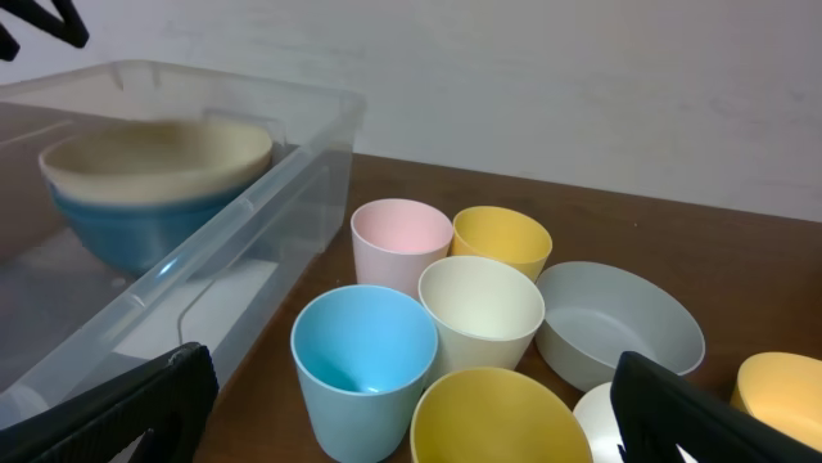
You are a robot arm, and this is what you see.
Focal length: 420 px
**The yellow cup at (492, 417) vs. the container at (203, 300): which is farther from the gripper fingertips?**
the container

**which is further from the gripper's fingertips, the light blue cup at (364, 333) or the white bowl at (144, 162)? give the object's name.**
the white bowl

